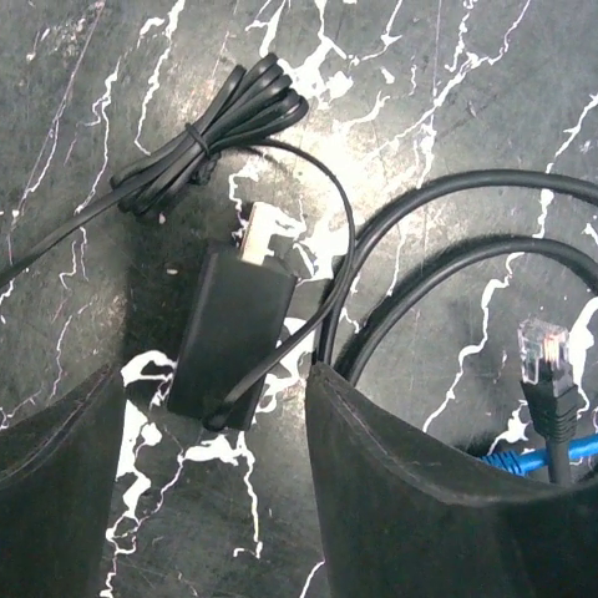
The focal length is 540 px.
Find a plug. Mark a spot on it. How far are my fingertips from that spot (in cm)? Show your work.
Where the fingertips would meet: pixel (214, 373), depth ≈ 14.9 cm
Plug: pixel (244, 293), depth ≈ 16.2 cm
Ahead = object depth - fingertip depth = 16.2 - 14.9 = 1.3 cm
Right of the fingertips ≈ 0.9 cm
Down from the fingertips ≈ -2.2 cm
Total distance = √(ahead² + right² + down²) = √(1.3² + 0.9² + (-2.2)²) = 2.7 cm
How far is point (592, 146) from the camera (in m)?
0.174
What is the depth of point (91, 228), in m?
0.178
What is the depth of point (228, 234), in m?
0.179
